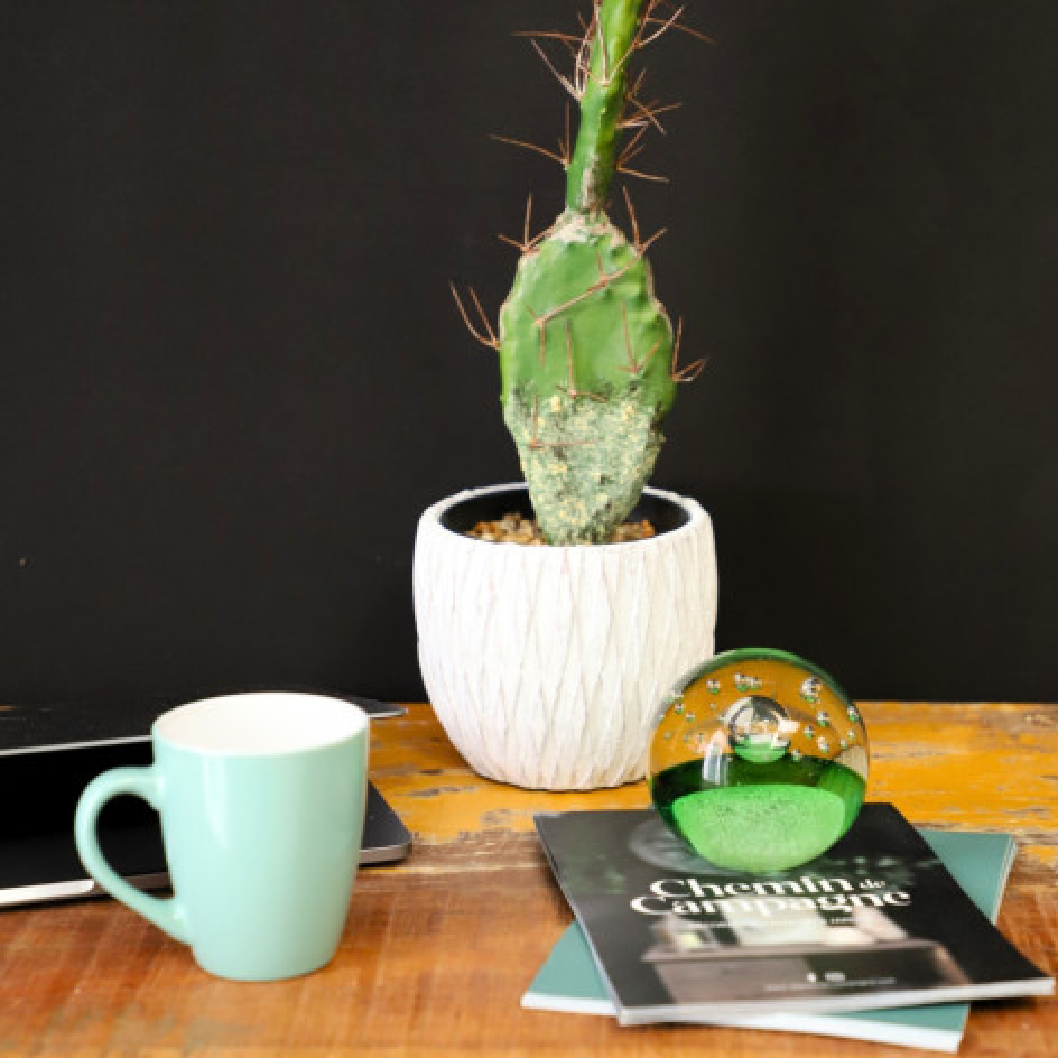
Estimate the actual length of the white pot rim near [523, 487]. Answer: 134 mm
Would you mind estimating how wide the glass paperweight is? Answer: 91 mm
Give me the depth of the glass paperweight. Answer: 996 mm
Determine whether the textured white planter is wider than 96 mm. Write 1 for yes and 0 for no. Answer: 1
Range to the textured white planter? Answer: 1079 mm
